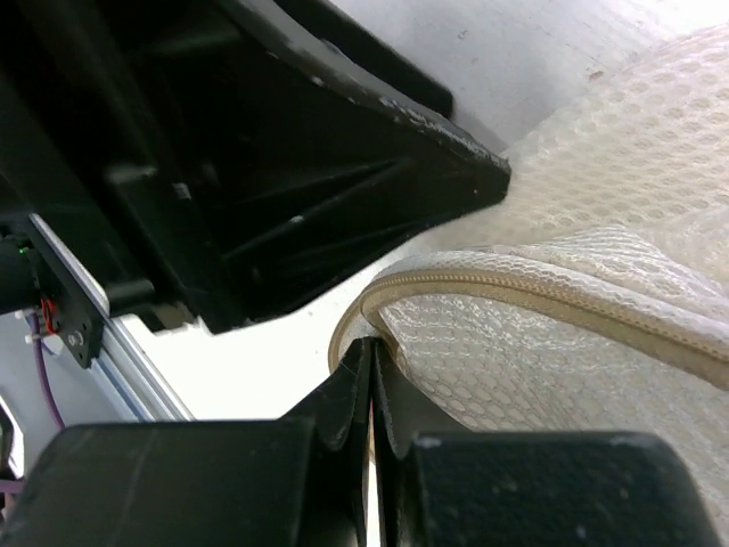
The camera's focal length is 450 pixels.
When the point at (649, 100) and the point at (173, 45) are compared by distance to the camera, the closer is the point at (173, 45).
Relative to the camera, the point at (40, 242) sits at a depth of 15.1 in.
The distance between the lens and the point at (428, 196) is 4.5 in.
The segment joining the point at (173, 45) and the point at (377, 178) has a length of 1.9 in.
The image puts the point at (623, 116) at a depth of 4.8 in.
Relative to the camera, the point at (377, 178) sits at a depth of 4.1 in.
